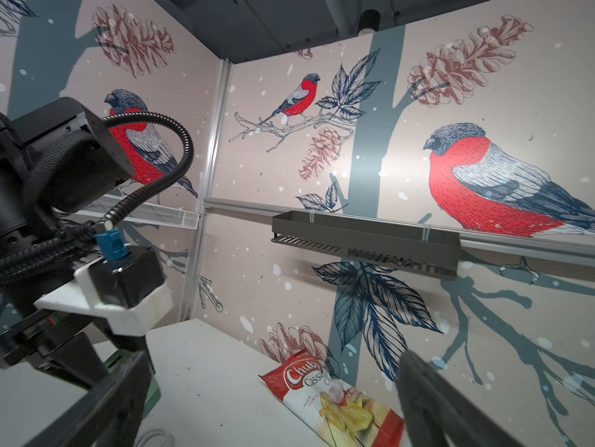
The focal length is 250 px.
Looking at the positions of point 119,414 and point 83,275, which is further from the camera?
point 83,275

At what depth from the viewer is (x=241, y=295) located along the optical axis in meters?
0.855

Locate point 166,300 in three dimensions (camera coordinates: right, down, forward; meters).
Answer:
(-0.091, 0.050, 0.165)

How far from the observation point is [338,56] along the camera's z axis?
2.604 ft

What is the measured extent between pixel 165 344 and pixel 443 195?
822 millimetres

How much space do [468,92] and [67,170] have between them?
2.549ft

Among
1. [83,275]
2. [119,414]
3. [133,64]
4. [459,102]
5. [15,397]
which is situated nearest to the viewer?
[119,414]

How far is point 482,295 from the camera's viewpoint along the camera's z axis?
58.1cm

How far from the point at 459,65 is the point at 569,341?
23.11 inches

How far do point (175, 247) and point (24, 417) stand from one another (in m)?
0.546

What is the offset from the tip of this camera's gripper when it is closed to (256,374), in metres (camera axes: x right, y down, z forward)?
(-0.099, 0.319, 0.555)

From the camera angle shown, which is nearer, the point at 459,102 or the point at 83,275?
the point at 83,275

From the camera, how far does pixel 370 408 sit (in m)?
0.559

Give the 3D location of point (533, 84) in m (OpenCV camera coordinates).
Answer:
(0.493, -0.275, 0.578)

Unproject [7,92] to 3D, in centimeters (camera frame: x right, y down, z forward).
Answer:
(-61.5, -25.9, 46.6)

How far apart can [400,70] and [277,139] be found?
1.305 ft

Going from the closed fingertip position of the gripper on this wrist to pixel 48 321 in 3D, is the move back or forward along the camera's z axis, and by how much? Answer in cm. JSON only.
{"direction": "forward", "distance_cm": 6.6}

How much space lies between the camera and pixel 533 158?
1.852 ft

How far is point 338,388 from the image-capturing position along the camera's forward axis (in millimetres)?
595

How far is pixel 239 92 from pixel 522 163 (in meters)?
0.869

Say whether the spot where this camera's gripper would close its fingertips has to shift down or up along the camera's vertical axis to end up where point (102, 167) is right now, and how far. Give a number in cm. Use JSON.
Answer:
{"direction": "up", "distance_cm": 9.1}

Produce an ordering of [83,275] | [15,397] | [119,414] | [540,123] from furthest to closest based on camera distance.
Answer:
[540,123]
[15,397]
[83,275]
[119,414]

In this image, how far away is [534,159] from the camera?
1.850ft

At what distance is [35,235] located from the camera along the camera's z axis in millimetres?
175

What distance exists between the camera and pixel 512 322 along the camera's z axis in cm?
55.5

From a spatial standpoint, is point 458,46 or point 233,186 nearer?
point 458,46

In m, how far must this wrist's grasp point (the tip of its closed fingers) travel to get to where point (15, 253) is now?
0.195
